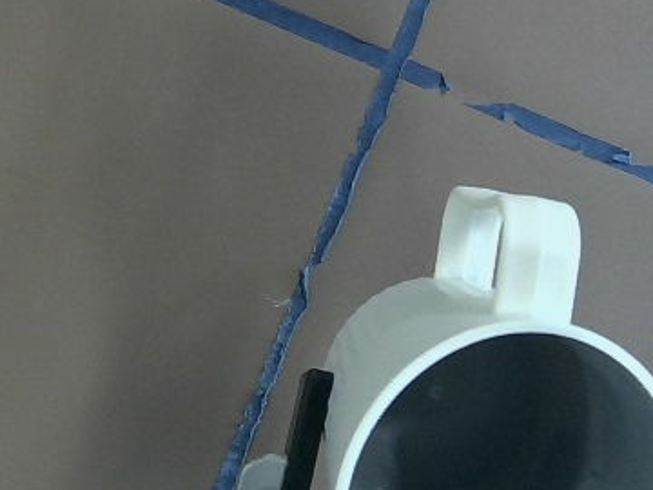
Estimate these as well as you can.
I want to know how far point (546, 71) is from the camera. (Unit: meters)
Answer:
0.401 meters.
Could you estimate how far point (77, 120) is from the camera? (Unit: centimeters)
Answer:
39.3 centimeters.
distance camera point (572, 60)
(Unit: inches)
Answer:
15.8 inches.
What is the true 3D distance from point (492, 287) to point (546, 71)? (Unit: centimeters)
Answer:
22.8 centimeters.
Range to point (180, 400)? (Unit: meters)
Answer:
0.411 meters.
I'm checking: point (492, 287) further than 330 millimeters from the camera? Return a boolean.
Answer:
False
